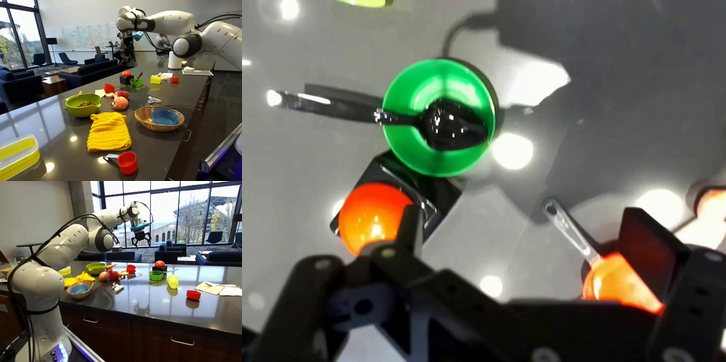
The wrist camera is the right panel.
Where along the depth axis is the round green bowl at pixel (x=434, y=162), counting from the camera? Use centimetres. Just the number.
42.4

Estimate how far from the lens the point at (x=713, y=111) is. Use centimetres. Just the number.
38.1

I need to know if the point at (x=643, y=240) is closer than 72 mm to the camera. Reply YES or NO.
NO

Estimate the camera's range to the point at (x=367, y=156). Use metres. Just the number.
0.465

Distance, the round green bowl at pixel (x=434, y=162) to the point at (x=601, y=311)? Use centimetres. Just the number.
34.3

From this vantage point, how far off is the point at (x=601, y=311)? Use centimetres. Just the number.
9.6

